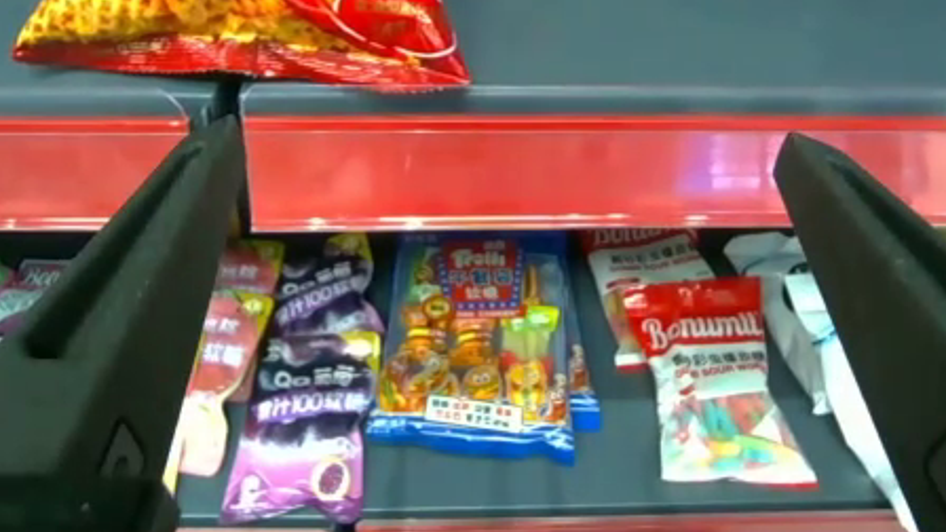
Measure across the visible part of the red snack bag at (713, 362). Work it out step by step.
Physical size ≈ 16.7 cm
Opposite edges: (695, 280), (739, 480)
Size in pixels = √((739 − 695)² + (480 − 280)²) = 205 px
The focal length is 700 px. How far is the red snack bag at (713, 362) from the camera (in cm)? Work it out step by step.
Depth = focal length × physical size / size in pixels = 700 × 16.7 / 205 = 57.0 cm
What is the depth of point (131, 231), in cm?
9.4
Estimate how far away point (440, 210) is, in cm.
24.1
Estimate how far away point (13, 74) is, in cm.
24.6
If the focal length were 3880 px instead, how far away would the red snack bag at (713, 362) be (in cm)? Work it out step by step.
Depth = focal length × physical size / size in pixels = 3880 × 16.7 / 205 = 316.1 cm
